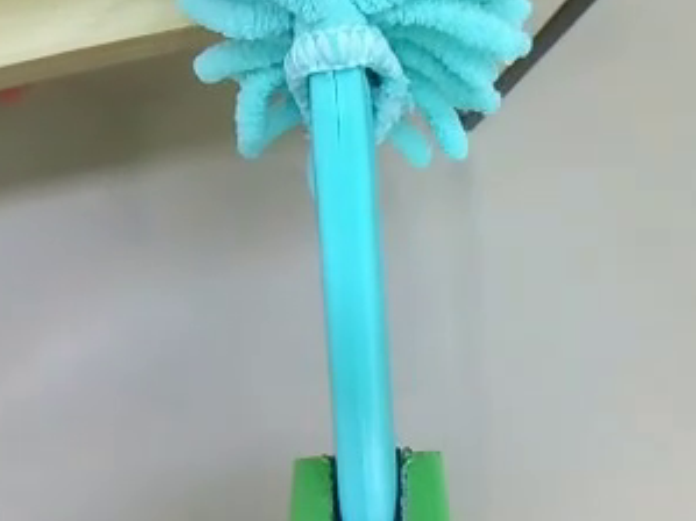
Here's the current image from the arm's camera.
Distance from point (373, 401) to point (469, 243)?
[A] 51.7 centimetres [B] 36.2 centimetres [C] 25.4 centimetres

[C]

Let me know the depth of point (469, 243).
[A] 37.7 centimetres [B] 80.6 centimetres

[A]

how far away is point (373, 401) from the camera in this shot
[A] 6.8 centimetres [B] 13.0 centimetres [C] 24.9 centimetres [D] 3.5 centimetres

[B]

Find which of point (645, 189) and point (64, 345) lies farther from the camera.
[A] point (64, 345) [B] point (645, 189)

[B]

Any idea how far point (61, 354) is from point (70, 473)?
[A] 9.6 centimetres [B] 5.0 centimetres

[B]

